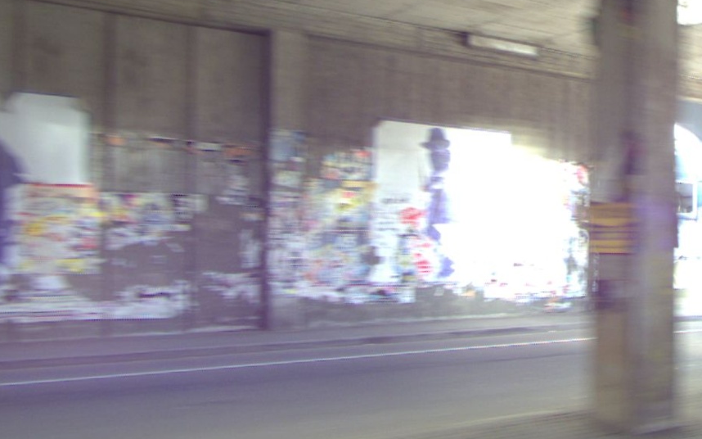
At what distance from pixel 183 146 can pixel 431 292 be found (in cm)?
468

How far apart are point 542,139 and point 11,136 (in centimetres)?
872

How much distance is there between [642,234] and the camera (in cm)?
538

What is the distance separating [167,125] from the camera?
12.6m

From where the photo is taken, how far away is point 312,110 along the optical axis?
1339 cm

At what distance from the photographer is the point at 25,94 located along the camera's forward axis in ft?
39.1

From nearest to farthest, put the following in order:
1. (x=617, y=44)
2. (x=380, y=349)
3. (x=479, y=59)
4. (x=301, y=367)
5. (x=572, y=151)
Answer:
(x=617, y=44)
(x=301, y=367)
(x=380, y=349)
(x=479, y=59)
(x=572, y=151)

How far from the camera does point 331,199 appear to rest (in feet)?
44.3

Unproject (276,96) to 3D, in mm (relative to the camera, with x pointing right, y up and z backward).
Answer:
(-1088, 1823, -12931)

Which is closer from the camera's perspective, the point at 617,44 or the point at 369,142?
the point at 617,44

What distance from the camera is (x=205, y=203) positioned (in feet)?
41.8

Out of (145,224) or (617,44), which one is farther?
(145,224)

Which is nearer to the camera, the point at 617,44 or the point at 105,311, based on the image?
the point at 617,44

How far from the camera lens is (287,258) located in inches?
512

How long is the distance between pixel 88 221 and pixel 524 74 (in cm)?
784

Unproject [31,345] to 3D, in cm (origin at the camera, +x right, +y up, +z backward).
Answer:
(-397, -155, -1129)

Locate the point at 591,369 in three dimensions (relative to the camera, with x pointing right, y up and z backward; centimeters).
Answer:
(173, -104, -561)

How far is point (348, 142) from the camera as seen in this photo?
13.6 m

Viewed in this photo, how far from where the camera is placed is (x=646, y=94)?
17.6 feet

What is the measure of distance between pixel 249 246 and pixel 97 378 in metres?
4.44

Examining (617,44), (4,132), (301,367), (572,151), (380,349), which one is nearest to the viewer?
(617,44)

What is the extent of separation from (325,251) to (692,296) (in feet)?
31.2

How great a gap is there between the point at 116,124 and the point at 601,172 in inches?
336
